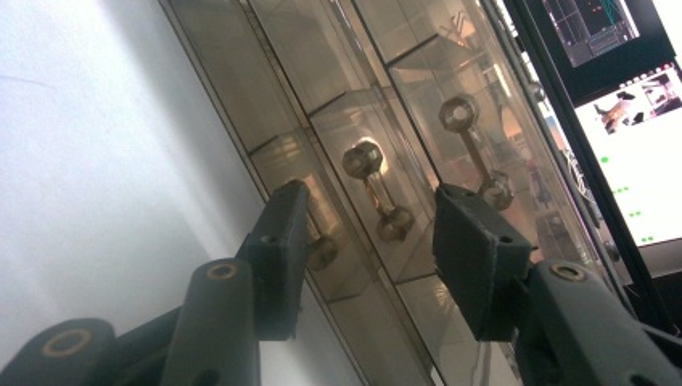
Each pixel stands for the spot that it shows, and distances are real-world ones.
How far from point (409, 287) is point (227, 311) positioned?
0.284ft

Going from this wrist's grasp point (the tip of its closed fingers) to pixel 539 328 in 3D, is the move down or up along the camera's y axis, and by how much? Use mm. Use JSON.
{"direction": "down", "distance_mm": 19}

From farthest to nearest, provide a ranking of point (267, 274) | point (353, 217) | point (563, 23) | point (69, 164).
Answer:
point (563, 23)
point (353, 217)
point (69, 164)
point (267, 274)

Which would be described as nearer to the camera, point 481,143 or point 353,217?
point 481,143

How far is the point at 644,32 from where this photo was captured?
1283mm

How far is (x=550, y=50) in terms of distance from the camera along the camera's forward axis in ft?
4.884

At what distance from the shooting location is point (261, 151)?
0.141m

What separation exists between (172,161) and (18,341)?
2.50 inches

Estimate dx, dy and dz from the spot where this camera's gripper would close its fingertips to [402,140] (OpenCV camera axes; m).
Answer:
(0.012, -0.023, 0.002)

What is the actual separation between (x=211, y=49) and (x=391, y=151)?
8.3 cm

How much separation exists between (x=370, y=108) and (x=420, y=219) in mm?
41

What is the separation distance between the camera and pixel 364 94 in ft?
0.382

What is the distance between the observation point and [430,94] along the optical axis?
107mm

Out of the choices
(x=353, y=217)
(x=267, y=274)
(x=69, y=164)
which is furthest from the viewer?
(x=353, y=217)

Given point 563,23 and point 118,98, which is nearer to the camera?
point 118,98

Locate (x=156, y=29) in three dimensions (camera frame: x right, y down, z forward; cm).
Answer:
(-7.1, -6.3, 13.5)

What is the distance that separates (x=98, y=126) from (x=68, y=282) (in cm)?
4.7

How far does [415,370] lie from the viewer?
0.142 meters

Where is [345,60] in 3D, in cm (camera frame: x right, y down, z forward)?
(0.2, -4.4, 11.6)

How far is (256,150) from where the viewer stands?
0.141 metres

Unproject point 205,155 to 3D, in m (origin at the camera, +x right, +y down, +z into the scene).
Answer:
(-0.052, -0.014, 0.133)

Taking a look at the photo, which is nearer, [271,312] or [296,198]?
[271,312]

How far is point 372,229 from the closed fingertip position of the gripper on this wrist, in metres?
0.018

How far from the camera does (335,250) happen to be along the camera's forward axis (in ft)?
0.455

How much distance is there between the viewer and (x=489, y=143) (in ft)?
0.338

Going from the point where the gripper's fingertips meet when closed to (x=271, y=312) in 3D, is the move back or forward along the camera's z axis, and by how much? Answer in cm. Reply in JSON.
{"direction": "back", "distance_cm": 3.6}

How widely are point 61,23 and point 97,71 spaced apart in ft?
0.054
